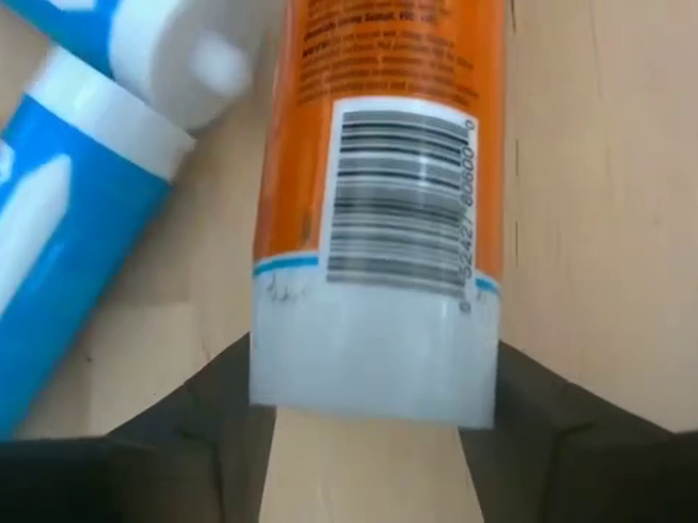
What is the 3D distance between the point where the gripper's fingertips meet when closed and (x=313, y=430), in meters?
0.054

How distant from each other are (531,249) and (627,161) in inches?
1.47

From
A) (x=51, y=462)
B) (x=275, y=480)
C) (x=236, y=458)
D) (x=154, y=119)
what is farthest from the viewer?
(x=275, y=480)

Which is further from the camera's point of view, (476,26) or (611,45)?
(611,45)

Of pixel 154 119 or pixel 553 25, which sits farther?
pixel 553 25

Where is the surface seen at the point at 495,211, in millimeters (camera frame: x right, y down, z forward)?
(23, -8, 77)

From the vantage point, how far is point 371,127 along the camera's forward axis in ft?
0.235

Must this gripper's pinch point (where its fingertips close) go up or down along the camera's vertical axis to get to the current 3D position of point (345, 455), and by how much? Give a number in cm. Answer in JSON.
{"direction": "down", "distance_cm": 4.2}

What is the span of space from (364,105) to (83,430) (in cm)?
15.5

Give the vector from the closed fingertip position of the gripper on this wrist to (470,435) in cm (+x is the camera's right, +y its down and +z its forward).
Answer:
(2.0, 1.4, -2.0)

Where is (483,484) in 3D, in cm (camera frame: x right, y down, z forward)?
(2.4, 4.0, 8.5)

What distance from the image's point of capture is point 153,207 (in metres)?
0.145

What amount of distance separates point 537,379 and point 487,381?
0.033 ft

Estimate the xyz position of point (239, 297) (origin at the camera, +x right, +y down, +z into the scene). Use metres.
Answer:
(-0.037, 0.012, 0.156)

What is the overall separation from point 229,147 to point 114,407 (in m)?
0.100

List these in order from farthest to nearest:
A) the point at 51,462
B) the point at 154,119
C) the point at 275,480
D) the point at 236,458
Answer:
the point at 275,480 > the point at 154,119 > the point at 236,458 > the point at 51,462

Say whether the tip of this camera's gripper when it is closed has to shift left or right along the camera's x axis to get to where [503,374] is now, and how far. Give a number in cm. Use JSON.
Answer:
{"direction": "right", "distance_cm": 2.3}

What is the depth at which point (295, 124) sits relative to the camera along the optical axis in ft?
0.250

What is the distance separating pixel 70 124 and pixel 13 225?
0.031 m

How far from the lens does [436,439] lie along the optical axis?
143mm

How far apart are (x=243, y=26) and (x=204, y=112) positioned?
2.8 centimetres

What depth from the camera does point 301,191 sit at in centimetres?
7.3

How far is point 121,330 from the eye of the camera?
0.161 metres

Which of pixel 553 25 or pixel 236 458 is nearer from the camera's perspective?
pixel 236 458

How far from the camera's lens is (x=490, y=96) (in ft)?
0.259

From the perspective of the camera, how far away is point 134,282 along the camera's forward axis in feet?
0.532

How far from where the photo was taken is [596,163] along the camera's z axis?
14.5cm
